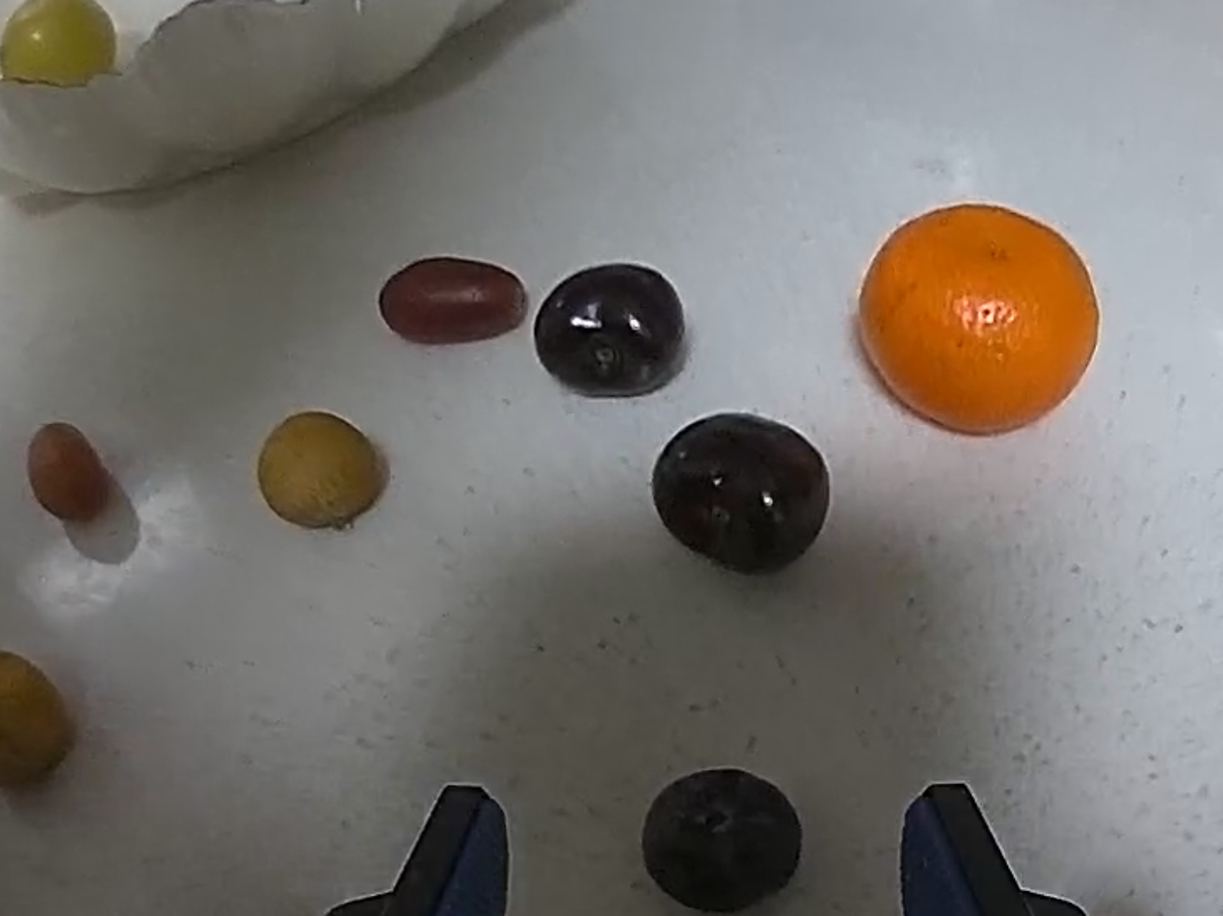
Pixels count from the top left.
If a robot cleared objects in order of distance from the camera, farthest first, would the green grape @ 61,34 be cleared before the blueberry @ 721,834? yes
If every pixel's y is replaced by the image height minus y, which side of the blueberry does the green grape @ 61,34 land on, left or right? left
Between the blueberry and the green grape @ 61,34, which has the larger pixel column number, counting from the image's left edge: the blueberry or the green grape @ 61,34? the blueberry
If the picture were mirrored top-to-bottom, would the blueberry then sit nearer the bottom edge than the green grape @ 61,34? no
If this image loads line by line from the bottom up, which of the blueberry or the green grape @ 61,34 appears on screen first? the blueberry
